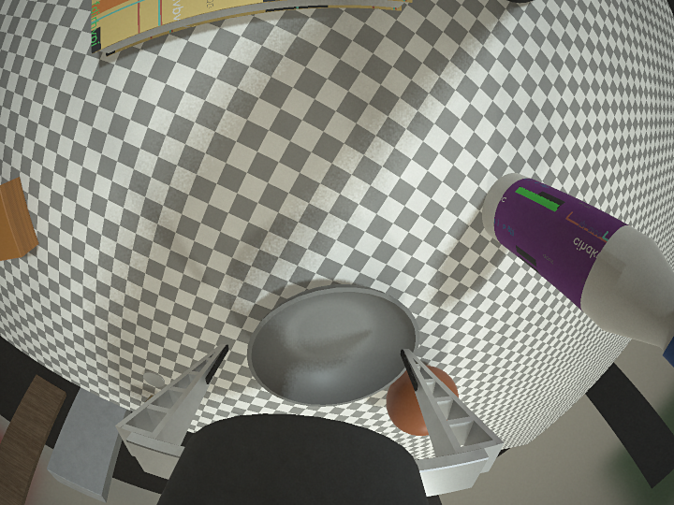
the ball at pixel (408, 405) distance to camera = 21 cm
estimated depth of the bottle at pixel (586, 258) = 10 cm
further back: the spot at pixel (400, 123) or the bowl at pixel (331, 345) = the bowl at pixel (331, 345)
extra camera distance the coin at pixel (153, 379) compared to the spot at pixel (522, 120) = 5 cm
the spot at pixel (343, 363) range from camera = 23 cm
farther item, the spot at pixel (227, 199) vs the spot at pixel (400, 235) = the spot at pixel (400, 235)
